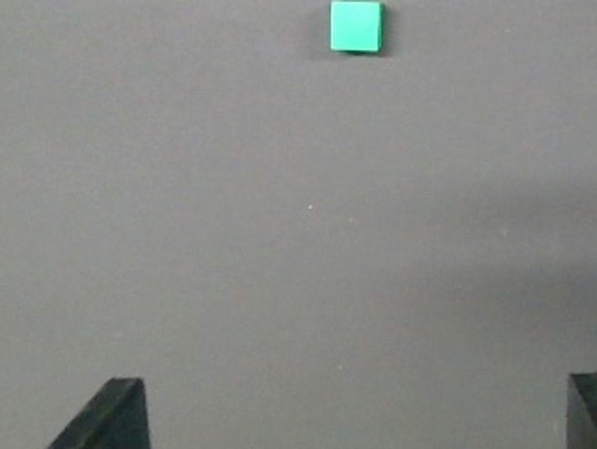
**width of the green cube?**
about 3.7 centimeters

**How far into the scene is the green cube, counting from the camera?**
about 53.1 centimeters

